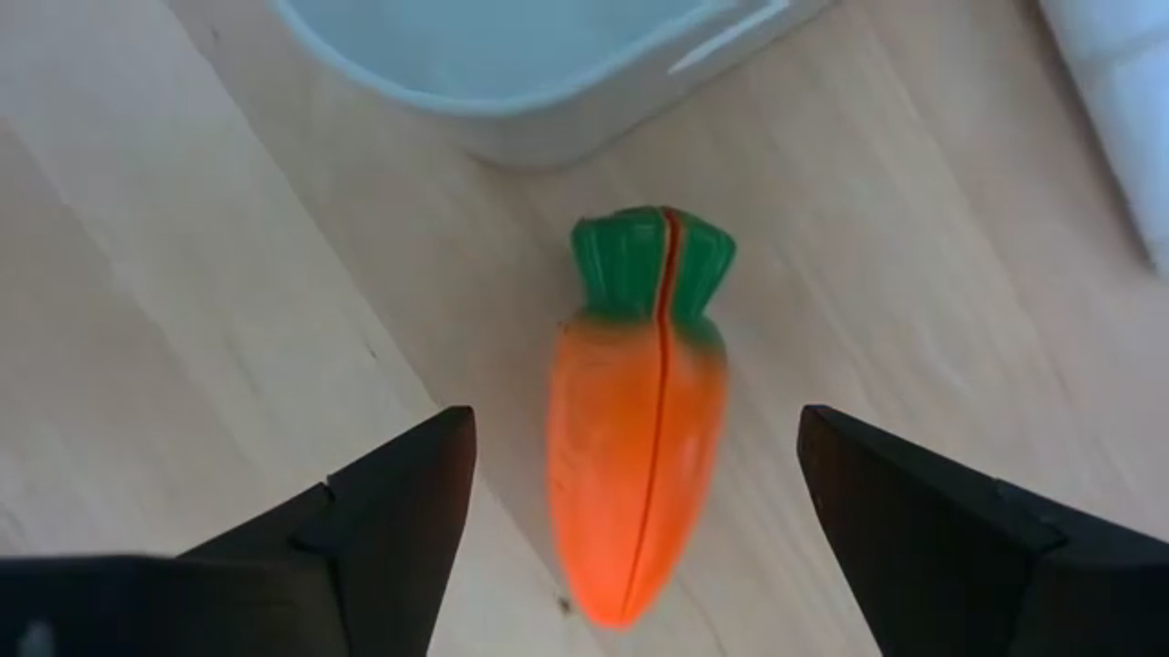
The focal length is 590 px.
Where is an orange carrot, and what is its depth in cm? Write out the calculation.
Position in the image: (638, 455)
Endpoints: (549, 409), (722, 424)
Apparent size = sqrt((722 - 549)**2 + (424 - 409)**2) = 174 px
Actual size ~ 3.5 cm
Distance from the camera = focal length * actual size / apparent size = 590 * 3.5 / 174 = 11.9 cm
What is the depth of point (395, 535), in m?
0.073
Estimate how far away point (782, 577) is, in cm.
15.3
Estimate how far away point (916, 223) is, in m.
0.147
